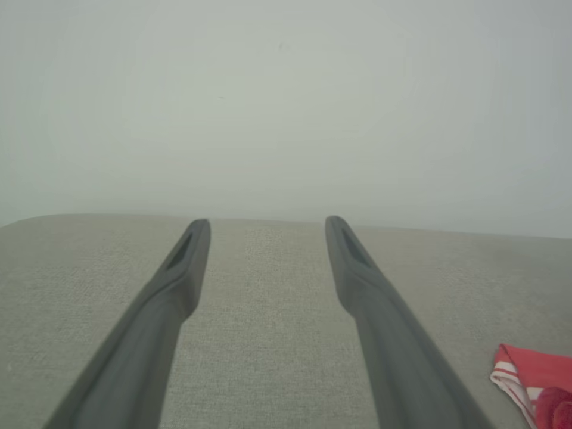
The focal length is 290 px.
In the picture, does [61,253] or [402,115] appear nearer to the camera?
[61,253]

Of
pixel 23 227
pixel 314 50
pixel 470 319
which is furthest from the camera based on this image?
pixel 314 50

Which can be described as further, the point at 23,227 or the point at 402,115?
the point at 402,115

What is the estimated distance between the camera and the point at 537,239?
1.626ft

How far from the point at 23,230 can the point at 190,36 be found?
15.73 inches

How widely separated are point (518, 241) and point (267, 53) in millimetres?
525

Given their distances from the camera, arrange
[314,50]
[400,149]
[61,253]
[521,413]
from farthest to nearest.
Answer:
[400,149]
[314,50]
[61,253]
[521,413]

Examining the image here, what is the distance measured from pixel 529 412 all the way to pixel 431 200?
0.490 metres

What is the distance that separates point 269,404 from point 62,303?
0.721 ft

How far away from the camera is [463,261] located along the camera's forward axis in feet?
1.317

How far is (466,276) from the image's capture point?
369 mm

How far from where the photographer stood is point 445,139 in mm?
590

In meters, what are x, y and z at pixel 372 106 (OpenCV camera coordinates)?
(0.164, -0.205, 0.552)

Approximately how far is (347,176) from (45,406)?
1.821 ft

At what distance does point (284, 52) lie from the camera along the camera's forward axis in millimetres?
503

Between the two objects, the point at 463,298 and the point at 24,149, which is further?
the point at 24,149

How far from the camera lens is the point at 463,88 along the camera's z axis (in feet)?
1.787

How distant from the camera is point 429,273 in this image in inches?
14.41

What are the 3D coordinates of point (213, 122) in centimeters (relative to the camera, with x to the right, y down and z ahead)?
(-13.8, -17.7, 55.4)

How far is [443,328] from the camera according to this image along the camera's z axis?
0.287 m

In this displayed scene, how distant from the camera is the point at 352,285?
79 mm

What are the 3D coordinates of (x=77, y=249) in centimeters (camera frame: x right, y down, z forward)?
(-26.2, 4.5, 36.2)

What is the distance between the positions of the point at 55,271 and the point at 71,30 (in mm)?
424
